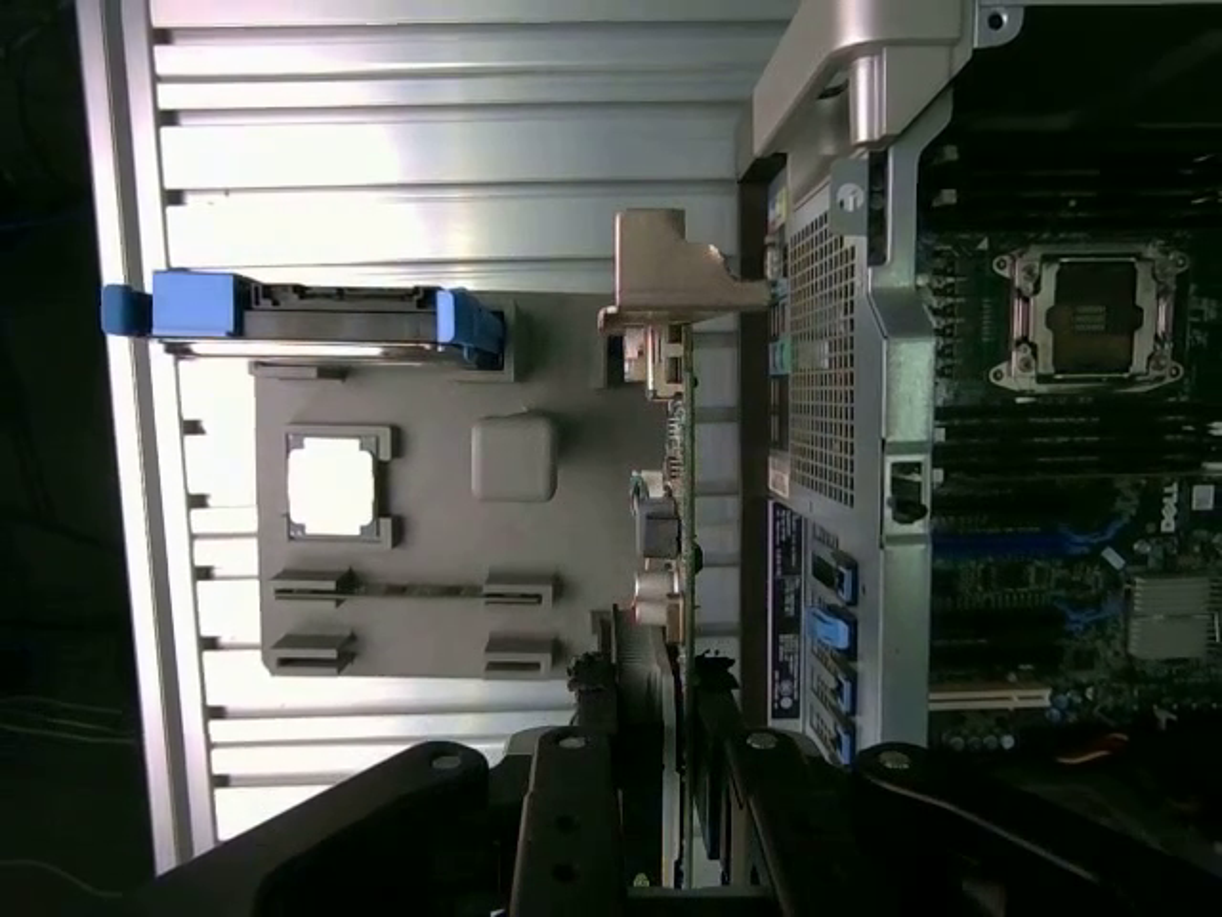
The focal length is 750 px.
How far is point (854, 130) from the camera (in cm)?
24.2
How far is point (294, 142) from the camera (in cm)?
39.0
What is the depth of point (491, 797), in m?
0.102
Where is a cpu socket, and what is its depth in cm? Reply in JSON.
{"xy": [1093, 306], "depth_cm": 37.9}
